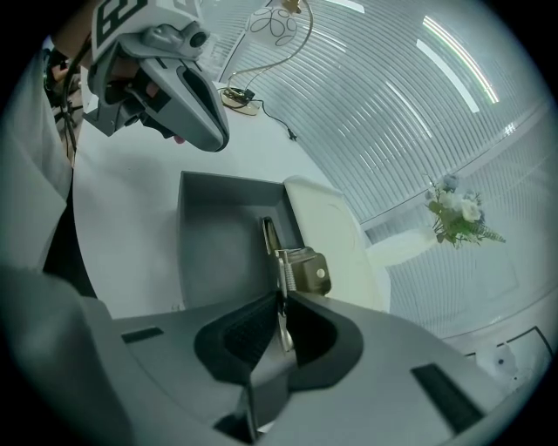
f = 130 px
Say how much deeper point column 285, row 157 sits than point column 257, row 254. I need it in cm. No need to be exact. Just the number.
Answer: 19
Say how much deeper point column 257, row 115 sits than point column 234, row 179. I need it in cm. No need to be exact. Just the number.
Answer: 26
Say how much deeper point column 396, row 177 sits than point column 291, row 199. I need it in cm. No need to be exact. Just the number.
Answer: 18
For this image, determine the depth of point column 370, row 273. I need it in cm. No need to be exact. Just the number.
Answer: 19
